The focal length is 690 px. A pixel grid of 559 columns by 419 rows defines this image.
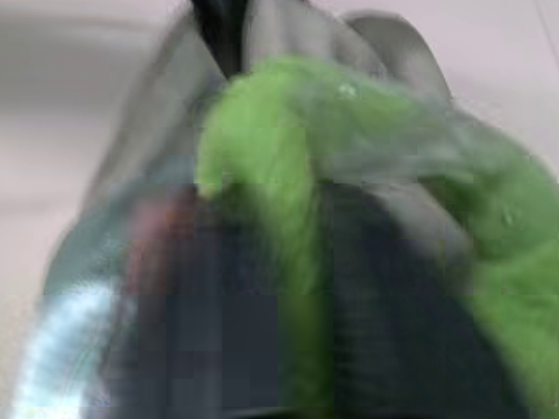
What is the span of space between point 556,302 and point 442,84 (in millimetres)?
86

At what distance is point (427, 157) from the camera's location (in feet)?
0.33

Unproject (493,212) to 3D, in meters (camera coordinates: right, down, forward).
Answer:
(0.031, 0.000, 0.105)

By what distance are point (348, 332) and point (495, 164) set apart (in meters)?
0.05

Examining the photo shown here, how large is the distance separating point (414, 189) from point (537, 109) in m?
0.37

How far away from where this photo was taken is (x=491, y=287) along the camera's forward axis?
10.5 centimetres

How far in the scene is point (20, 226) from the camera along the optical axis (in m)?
0.27

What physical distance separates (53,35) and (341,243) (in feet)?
0.95

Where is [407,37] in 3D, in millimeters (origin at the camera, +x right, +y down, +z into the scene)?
(34, -46, 183)

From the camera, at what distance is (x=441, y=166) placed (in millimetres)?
103

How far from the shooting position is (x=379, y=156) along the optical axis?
97 mm

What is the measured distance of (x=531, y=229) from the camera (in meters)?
0.10

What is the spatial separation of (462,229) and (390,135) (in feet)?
0.06

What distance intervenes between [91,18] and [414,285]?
0.31m

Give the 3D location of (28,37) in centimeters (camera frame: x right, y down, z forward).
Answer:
(-12.1, -8.4, 32.0)

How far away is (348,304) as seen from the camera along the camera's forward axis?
68 millimetres

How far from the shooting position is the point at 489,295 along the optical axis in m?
0.10

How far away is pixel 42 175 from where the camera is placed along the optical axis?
285 mm
